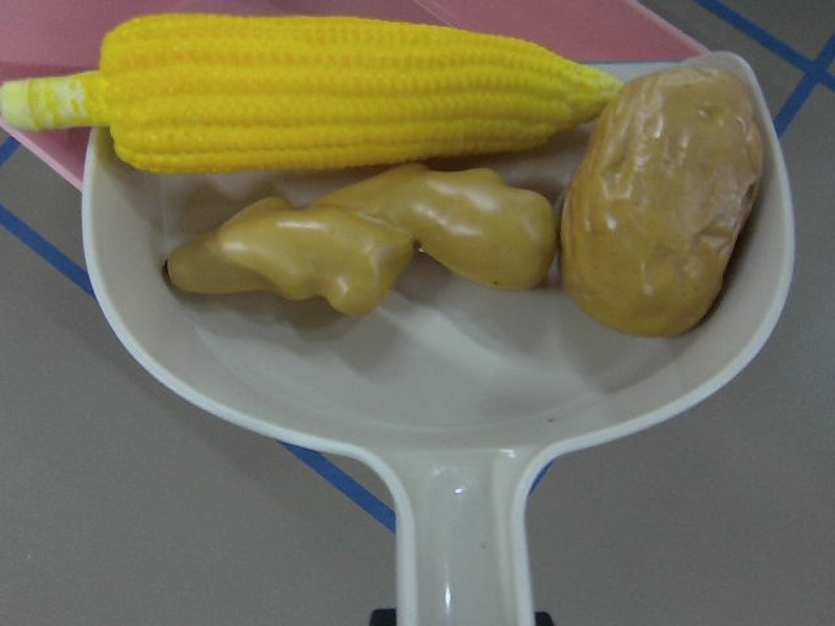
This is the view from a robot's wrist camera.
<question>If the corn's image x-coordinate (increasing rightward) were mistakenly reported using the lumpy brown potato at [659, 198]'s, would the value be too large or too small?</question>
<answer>Too large.</answer>
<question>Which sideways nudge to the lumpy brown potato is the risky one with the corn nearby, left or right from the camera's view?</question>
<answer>Left.</answer>
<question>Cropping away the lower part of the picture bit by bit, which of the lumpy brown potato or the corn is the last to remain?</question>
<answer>The corn.</answer>
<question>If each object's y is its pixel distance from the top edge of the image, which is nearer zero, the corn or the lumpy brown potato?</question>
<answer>The corn.</answer>
